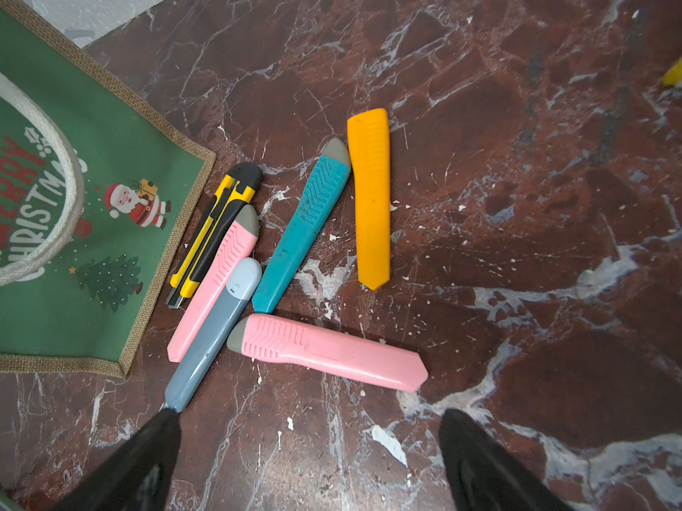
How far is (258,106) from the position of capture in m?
0.317

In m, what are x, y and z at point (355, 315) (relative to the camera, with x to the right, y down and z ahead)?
(0.009, 0.044, 0.225)

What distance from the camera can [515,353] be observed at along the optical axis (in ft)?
0.624

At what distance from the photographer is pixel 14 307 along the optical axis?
0.666 feet

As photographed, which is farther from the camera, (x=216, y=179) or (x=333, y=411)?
(x=216, y=179)

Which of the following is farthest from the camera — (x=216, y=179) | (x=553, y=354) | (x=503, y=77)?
(x=216, y=179)

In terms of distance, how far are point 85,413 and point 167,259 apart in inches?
7.37

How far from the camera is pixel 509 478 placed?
69 millimetres

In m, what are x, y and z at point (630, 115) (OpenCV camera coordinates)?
(0.179, -0.082, 0.205)

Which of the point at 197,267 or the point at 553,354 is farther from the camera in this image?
the point at 197,267

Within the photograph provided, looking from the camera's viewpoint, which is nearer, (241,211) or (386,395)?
(386,395)

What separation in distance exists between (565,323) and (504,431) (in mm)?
70

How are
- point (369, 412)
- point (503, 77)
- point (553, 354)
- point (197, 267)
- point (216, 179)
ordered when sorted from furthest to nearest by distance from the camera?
point (216, 179), point (197, 267), point (503, 77), point (369, 412), point (553, 354)

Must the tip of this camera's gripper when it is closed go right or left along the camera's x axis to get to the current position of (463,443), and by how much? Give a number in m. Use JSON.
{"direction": "right", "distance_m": 0.045}

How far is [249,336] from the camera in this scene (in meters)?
0.232

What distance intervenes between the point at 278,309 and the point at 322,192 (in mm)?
102

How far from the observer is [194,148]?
311 millimetres

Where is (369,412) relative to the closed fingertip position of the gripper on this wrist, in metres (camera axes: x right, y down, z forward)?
(0.030, 0.052, 0.111)

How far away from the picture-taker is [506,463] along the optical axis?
74 millimetres

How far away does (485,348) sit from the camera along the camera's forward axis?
0.640 ft

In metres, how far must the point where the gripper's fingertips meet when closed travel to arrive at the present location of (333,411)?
0.131

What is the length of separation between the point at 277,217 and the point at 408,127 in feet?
0.448

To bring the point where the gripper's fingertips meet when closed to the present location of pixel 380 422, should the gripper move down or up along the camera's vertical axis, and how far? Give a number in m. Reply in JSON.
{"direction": "down", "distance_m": 0.056}

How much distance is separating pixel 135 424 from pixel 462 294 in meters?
0.322

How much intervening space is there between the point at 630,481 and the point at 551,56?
0.249 m

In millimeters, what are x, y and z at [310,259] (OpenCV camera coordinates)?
(-28, 3, 250)

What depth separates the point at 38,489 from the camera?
28.4 centimetres
